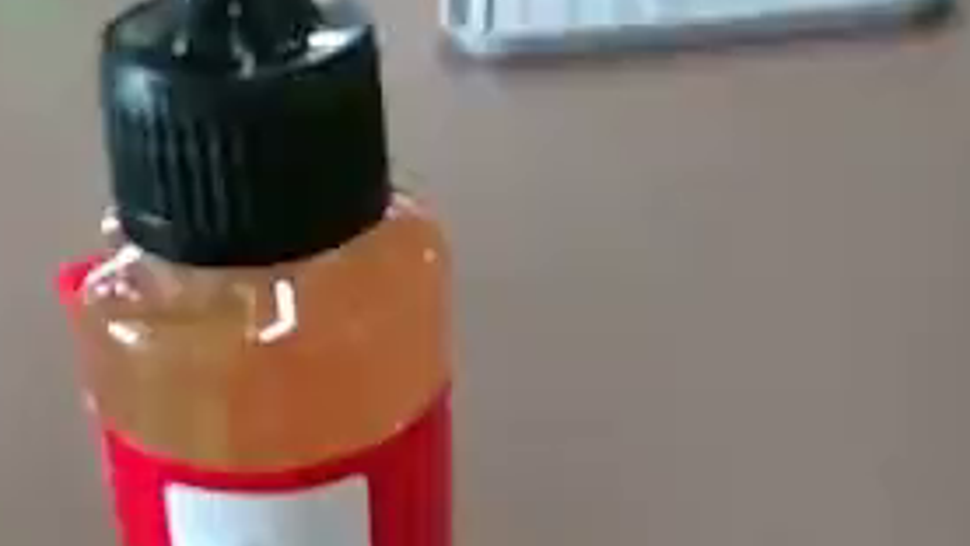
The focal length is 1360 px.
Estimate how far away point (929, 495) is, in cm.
27.8
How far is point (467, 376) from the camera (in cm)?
33.8
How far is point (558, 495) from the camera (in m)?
0.29
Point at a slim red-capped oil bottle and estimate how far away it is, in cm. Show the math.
Pixel: (267, 313)
Edges: (79, 326), (446, 317)
Apparent span = √((446 - 79)² + (326 - 317)²) = 367 px
Real span ≈ 3.0 cm
Depth = focal length · real span / apparent span = 1360 · 3.0 / 367 = 11.1 cm
